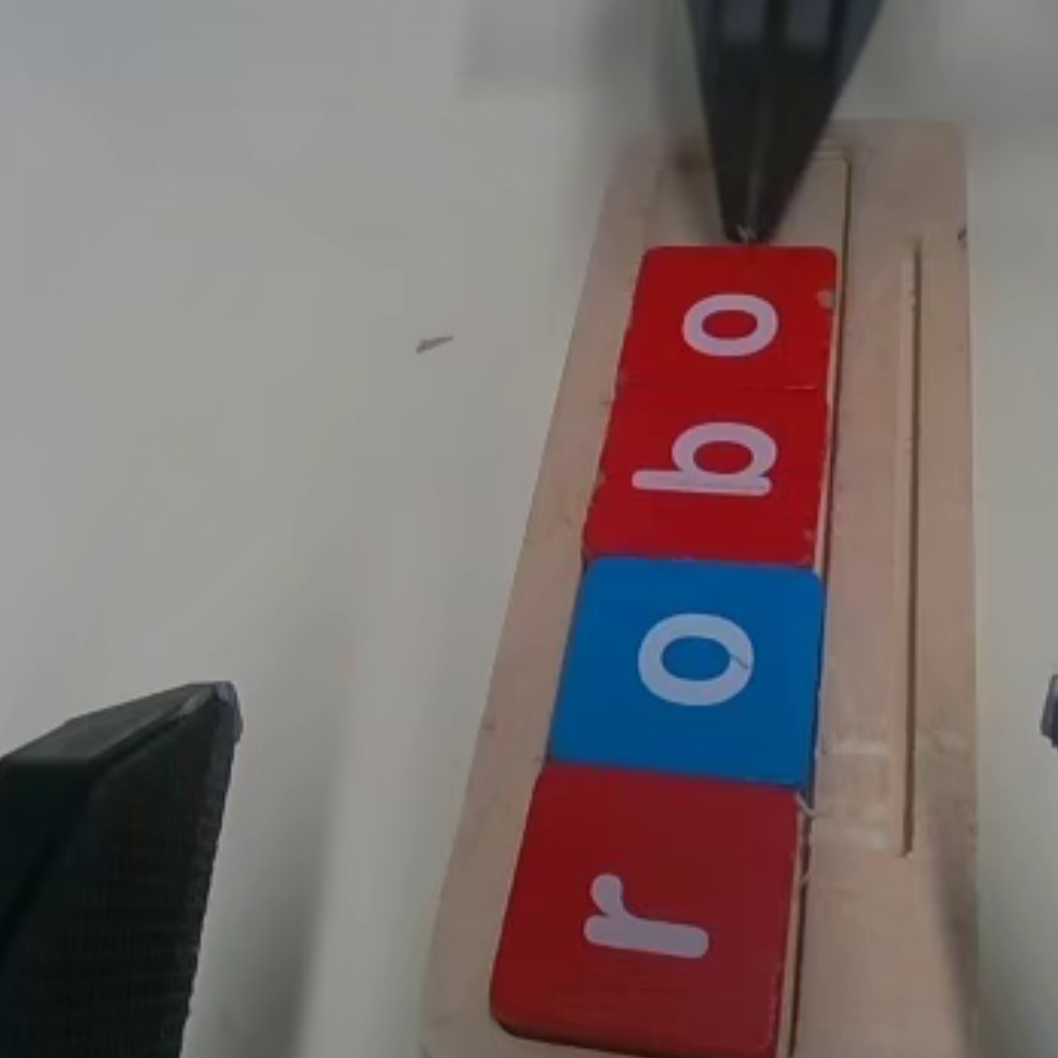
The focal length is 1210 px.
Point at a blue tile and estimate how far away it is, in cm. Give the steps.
Location: (694, 655)
Opposite edges: (566, 651), (820, 680)
Span in pixels = sqrt((820 - 566)^2 + (680 - 651)^2) = 256 px
Physical span ≈ 2.8 cm
Distance = focal length * physical span / span in pixels = 1210 * 2.8 / 256 = 13.2 cm
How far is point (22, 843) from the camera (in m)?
0.072
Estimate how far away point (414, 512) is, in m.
0.167
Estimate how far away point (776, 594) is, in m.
0.138
